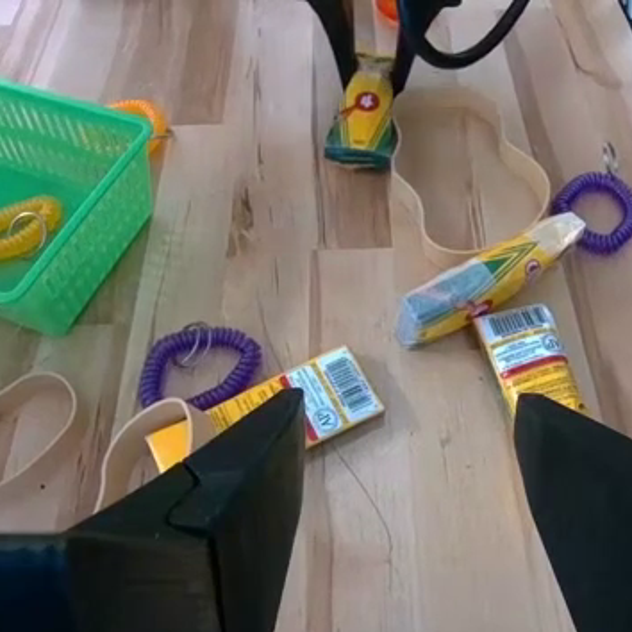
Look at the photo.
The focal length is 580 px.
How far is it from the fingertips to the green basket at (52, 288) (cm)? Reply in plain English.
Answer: The gap is 20.7 centimeters.
